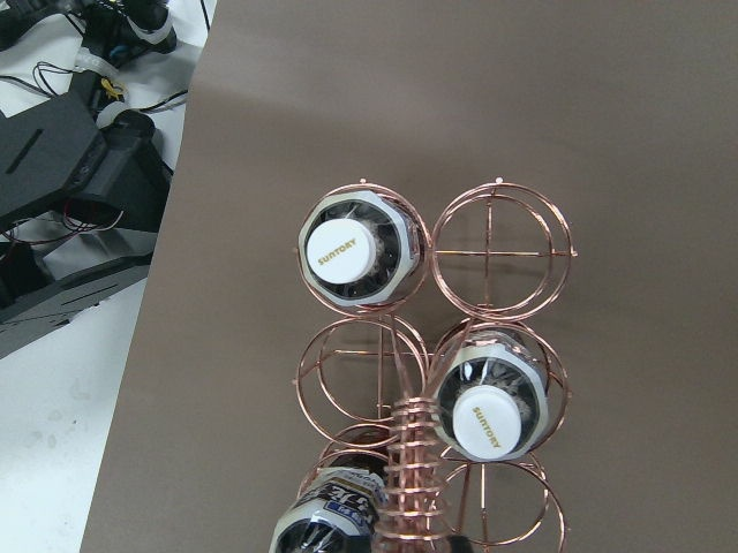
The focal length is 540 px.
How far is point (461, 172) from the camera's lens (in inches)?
18.16

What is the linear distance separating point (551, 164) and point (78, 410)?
1.827 ft

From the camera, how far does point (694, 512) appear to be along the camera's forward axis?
461mm

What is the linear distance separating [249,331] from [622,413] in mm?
333

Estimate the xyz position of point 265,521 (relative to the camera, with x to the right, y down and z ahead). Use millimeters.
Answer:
(-95, 221, 489)

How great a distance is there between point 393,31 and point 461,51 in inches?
2.39

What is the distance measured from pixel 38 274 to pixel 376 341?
0.390 m

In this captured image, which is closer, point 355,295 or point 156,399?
point 355,295

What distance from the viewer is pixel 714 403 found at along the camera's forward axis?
0.455 metres

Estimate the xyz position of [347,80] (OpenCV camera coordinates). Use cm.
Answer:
(-1.9, -17.3, 46.4)

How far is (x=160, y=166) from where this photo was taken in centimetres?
55.5

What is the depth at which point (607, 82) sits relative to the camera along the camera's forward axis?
1.473 ft

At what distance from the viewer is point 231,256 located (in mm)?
479

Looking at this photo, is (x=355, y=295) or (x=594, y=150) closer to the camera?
(x=355, y=295)

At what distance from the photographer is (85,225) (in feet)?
1.786

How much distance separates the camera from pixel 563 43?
17.70 inches

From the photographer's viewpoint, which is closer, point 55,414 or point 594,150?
point 594,150
